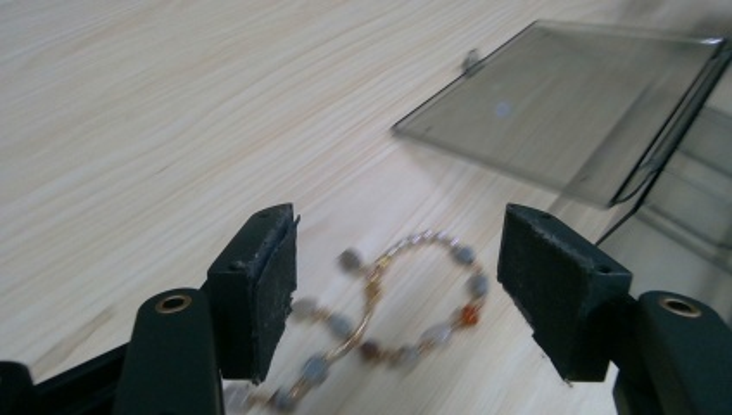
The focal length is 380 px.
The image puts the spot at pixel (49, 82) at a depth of 24.5 cm.
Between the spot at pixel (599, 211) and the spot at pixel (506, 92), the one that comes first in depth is the spot at pixel (599, 211).
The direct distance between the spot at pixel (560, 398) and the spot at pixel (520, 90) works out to 19.5 cm.
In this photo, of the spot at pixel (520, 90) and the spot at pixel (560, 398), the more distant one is the spot at pixel (520, 90).
